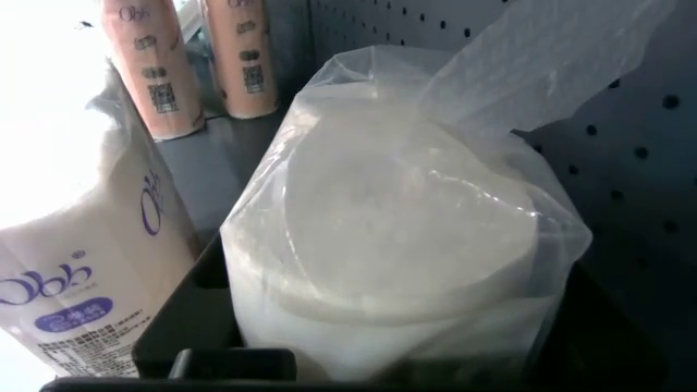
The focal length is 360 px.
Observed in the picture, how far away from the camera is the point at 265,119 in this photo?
0.469m

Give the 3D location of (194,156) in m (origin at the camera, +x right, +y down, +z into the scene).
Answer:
(-0.180, -0.045, 0.415)

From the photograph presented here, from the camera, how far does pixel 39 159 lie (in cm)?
12.4

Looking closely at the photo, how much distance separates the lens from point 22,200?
113 millimetres

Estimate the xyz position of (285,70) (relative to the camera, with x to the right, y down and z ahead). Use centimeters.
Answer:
(-9.1, -18.4, 52.2)

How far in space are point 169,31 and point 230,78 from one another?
85 mm

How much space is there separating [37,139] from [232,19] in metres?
0.313

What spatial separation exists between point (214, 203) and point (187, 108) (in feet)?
0.500

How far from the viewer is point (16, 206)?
11.2cm

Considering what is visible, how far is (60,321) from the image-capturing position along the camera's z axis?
0.434 feet

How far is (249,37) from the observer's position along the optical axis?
1.345 feet

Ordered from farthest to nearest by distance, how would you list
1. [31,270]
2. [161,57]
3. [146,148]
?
[161,57]
[146,148]
[31,270]

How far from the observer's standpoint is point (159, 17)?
0.362m

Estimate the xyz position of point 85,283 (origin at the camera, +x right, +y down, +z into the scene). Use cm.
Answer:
(-9.6, 3.3, 12.9)

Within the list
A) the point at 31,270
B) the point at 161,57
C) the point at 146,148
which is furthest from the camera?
the point at 161,57

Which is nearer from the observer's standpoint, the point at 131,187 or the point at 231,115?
the point at 131,187

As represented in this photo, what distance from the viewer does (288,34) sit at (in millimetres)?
494

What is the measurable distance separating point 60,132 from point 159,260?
0.210 feet

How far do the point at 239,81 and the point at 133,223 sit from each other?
0.343 meters

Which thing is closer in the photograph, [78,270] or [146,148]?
[78,270]

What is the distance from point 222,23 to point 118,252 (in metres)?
0.346

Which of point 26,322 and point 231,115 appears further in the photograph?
point 231,115

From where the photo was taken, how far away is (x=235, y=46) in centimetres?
41.3
